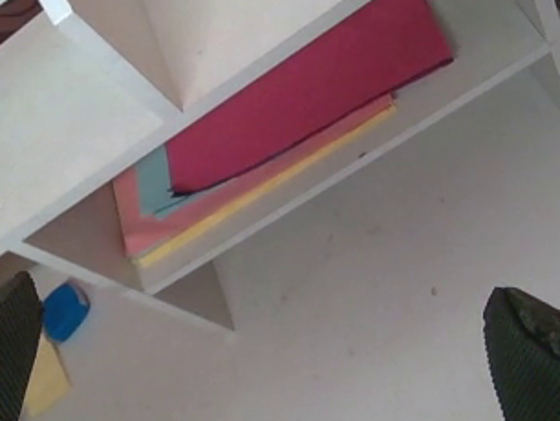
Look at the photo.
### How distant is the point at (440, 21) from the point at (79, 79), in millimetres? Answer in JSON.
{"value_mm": 230}

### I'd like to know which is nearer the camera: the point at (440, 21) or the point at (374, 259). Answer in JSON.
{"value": "point at (440, 21)"}

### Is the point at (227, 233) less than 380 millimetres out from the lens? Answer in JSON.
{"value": false}

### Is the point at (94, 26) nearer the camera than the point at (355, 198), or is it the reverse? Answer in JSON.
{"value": "point at (94, 26)"}

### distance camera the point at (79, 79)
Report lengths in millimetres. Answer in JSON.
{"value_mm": 426}

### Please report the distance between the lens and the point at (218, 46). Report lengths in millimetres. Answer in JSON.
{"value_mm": 379}

